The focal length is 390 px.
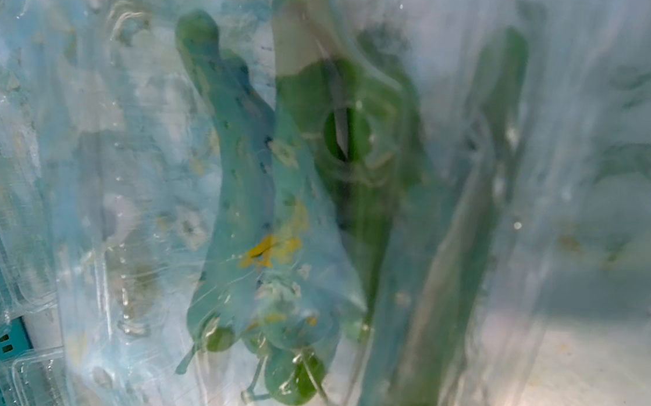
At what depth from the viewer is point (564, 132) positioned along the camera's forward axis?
0.100m

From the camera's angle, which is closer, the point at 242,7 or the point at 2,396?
the point at 242,7

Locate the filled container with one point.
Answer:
[91, 189]

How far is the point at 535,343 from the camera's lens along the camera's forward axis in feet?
0.355

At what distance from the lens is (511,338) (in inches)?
4.37

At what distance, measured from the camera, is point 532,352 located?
109mm

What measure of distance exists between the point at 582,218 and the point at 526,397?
5.2 cm

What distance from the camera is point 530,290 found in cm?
10.7

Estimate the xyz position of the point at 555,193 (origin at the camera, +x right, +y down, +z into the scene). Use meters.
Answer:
(0.060, -0.002, 0.101)

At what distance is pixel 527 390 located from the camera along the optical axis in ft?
0.366

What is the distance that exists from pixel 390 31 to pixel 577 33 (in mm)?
48

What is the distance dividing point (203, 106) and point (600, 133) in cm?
13.5

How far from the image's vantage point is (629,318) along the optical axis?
9.6 cm

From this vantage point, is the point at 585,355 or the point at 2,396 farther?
the point at 2,396

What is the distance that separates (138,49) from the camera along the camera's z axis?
18.2 centimetres

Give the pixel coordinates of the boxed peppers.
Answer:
[362, 171]

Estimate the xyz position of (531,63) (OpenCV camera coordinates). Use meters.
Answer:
(0.052, -0.032, 0.101)

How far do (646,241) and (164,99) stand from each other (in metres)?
0.178

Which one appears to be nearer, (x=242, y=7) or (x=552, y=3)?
(x=552, y=3)
